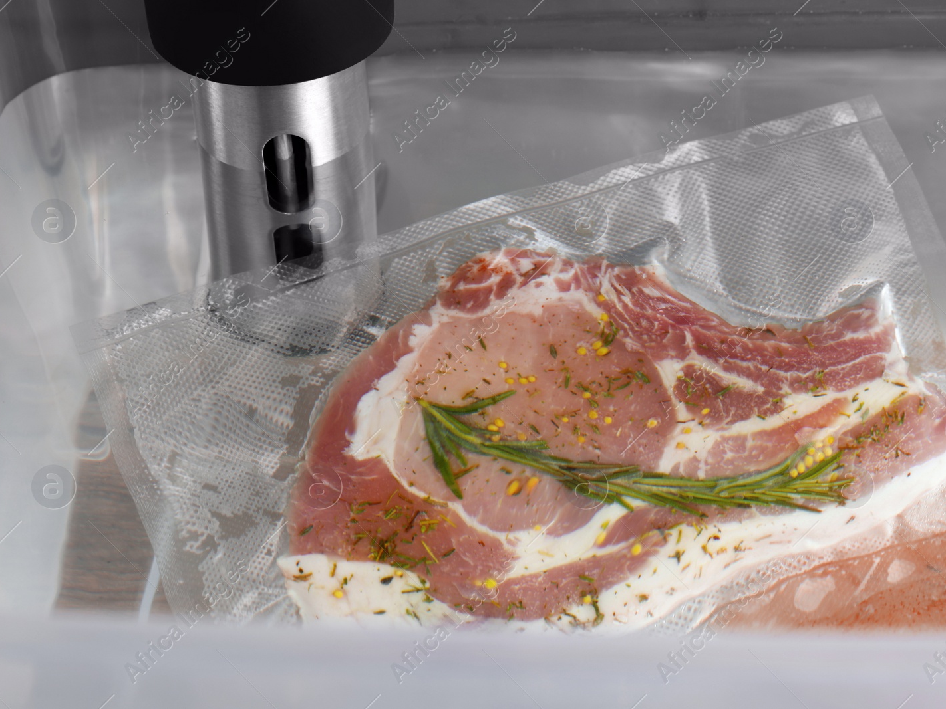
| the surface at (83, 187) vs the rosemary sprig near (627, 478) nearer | rosemary sprig near (627, 478) |
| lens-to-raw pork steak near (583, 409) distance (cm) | 33.7 |
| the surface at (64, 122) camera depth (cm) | 44.4 |
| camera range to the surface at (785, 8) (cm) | 45.1 |
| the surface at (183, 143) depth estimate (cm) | 45.0 |
